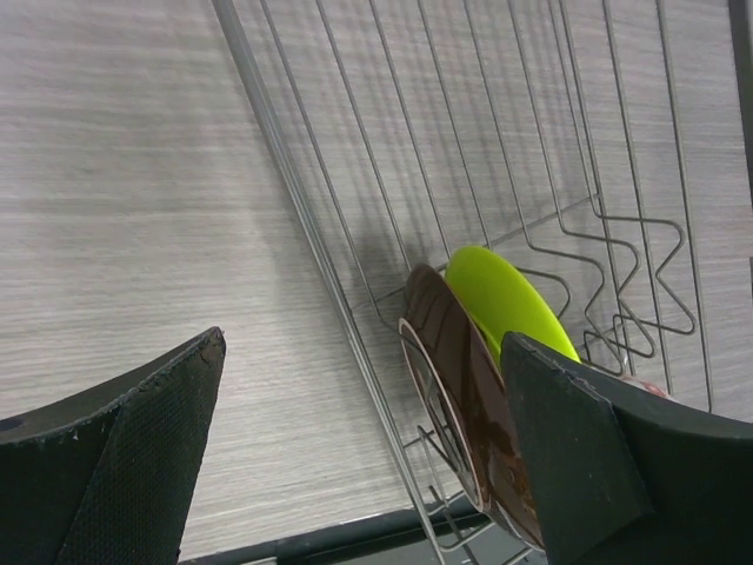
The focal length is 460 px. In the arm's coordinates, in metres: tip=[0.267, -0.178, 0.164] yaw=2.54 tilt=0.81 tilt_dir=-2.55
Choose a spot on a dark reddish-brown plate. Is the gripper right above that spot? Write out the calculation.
Dark reddish-brown plate: pixel (455, 376)
Where the gripper would land: (282, 282)
Offset right in the picture ≈ 0.057 m
Offset up in the picture ≈ -0.031 m
Picture right, in the arm's axes = (cos(yaw), sin(yaw)) = (cos(2.54), sin(2.54)) = (-0.824, 0.566)
Picture up, in the arm's axes = (-sin(yaw), cos(yaw)) = (-0.566, -0.824)
Move = offset right · picture right + offset up · picture up = 0.057 · (-0.824, 0.566) + (-0.031) · (-0.566, -0.824) = (-0.029, 0.058) m
Target = tip + move = (0.267, -0.178) + (-0.029, 0.058) = (0.238, -0.120) m
Distance to move = √((-0.029)² + 0.058²) = 0.065 m
Lined up (within 0.02 m)? 0.065 ≥ 0.02, so no
